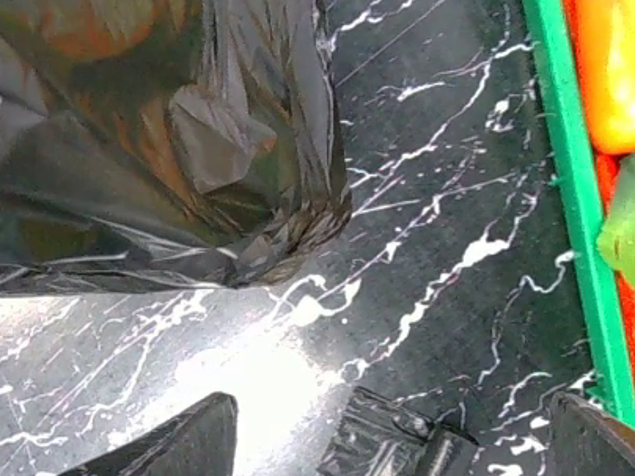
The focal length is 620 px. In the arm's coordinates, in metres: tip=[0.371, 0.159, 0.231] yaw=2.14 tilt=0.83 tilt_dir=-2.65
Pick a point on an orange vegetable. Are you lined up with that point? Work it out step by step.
Orange vegetable: pixel (621, 25)
Spot straight below the gripper: (369, 347)
Gap right in the image ≈ 0.117 m
Gap up in the image ≈ 0.155 m
Image right, in the arm's axes = (cos(yaw), sin(yaw)) = (cos(2.14), sin(2.14)) = (-0.539, 0.842)
Image up, in the arm's axes = (-sin(yaw), cos(yaw)) = (-0.842, -0.539)
Move = gap right * image right + gap up * image up = 0.117 * (-0.539, 0.842) + 0.155 * (-0.842, -0.539) = (-0.194, 0.015) m
Target = tip + move = (0.371, 0.159) + (-0.194, 0.015) = (0.177, 0.174) m
Length of the move = sqrt((-0.194)^2 + 0.015^2) = 0.195 m
Lined up (within 0.02 m)? 0.195 >= 0.02, so no
